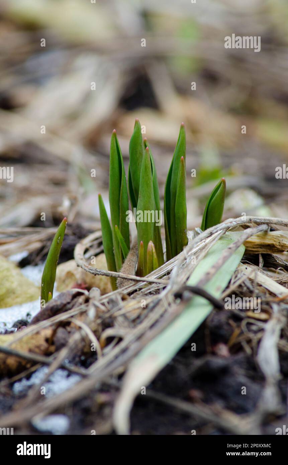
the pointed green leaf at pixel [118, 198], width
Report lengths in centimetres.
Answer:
0.9 cm
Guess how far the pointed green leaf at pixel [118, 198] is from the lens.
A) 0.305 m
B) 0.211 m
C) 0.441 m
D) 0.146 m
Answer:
A
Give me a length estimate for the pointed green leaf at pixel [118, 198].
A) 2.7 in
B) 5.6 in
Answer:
A
